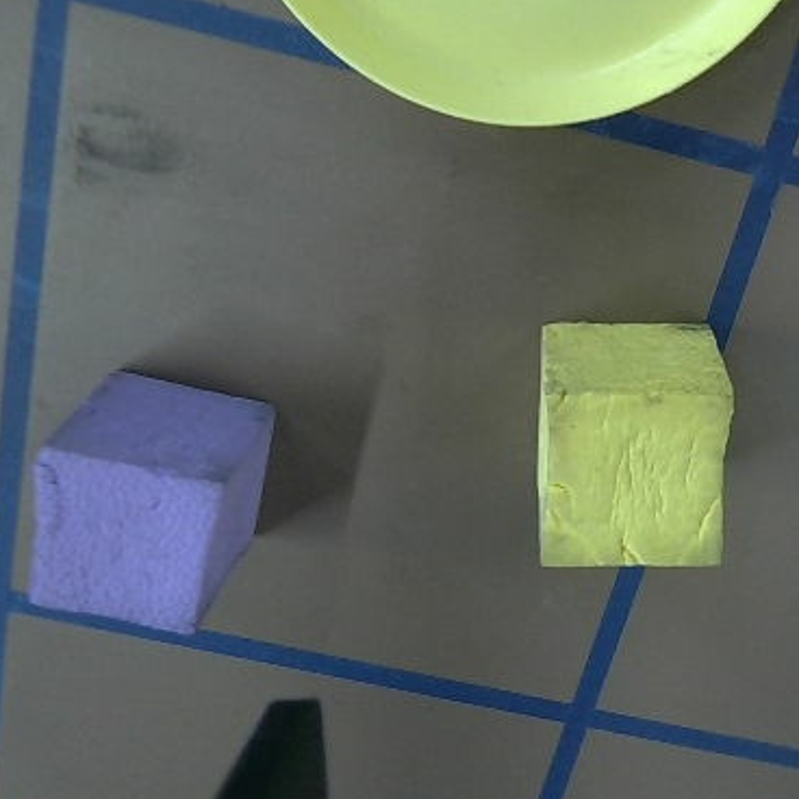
1. From the camera's view, to catch the light purple block at pixel (148, 478) before it topples sideways into the rough yellow block at pixel (637, 396), put the support on its right or left side?
Right
2. If this image were projected onto a thin screen and watched from in front of the screen, would the rough yellow block at pixel (637, 396) appear to the right or left of the light purple block at pixel (148, 478)?
Right
